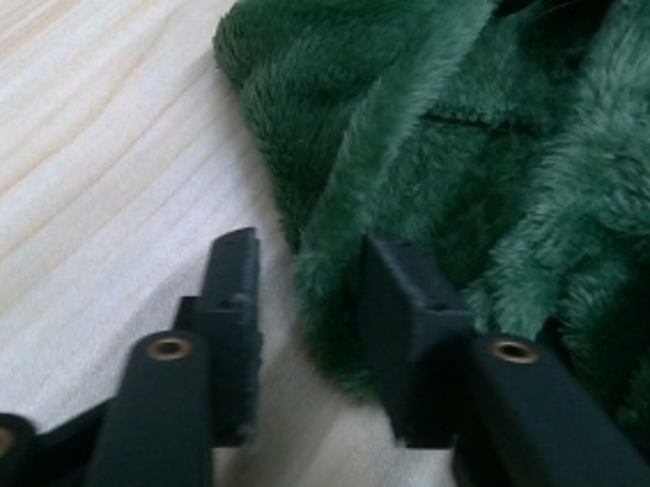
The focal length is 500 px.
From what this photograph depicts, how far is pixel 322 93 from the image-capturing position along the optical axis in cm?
11.1

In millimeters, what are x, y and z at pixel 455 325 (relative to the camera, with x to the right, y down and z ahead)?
(18, 11, 72)

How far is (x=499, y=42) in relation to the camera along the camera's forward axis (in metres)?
0.14

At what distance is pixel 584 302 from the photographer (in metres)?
0.10

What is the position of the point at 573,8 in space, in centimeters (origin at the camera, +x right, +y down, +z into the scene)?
(6.5, -6.2, 13.8)

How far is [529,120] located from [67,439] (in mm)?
122

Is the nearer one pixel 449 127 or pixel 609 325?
pixel 609 325

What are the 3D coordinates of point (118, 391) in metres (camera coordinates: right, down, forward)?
(-0.026, 0.019, 0.060)

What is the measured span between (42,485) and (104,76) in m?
0.11

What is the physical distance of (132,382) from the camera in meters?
0.06

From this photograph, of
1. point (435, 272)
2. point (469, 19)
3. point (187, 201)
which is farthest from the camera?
point (187, 201)

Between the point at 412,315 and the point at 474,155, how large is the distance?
56 mm

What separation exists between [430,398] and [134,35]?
0.432 feet

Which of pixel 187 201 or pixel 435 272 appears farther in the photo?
pixel 187 201

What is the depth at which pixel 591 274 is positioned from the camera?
0.10m

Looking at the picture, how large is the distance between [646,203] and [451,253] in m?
0.04

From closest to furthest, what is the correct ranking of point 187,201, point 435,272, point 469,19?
point 435,272 < point 469,19 < point 187,201

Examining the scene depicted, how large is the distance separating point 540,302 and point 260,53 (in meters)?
0.08

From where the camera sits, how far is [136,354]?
67 millimetres

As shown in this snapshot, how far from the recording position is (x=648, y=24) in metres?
0.11

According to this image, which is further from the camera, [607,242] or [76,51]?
[76,51]

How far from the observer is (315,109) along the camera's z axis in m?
0.11

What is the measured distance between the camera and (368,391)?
109 millimetres
